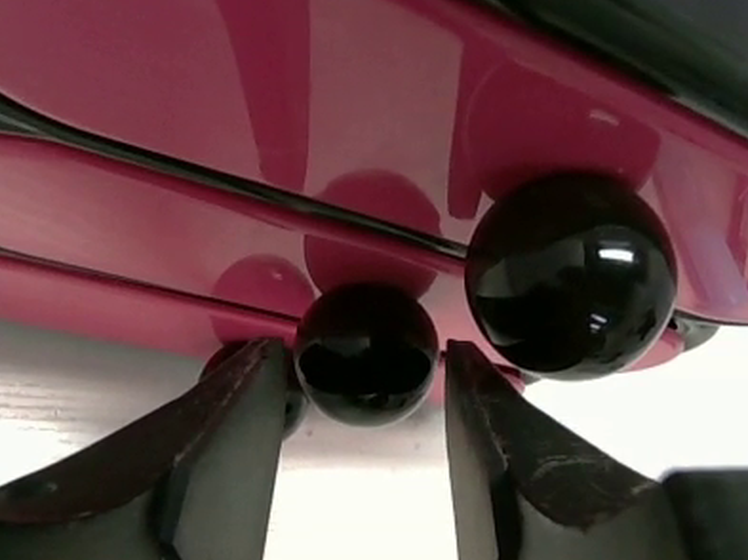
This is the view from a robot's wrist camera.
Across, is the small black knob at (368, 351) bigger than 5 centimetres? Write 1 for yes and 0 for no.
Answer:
0
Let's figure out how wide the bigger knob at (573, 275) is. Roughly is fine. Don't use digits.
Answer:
three centimetres
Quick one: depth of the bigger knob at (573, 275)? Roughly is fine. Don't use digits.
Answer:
ten centimetres
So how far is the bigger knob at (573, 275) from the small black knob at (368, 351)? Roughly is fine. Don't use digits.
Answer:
five centimetres
